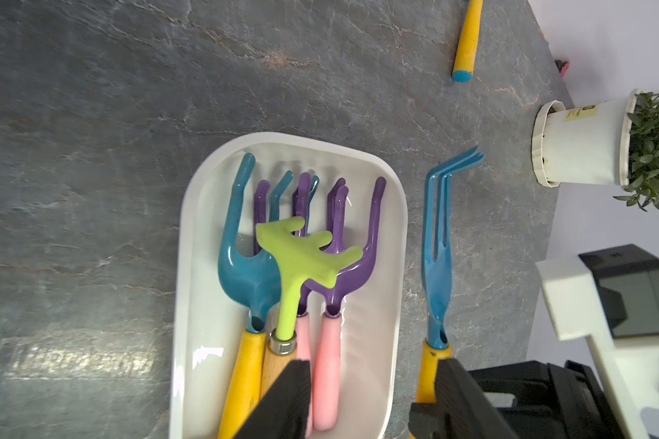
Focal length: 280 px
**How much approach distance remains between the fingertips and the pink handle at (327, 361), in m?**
0.103 m.

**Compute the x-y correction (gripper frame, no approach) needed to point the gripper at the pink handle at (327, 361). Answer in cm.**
3.6 cm to the left; 13.1 cm down.

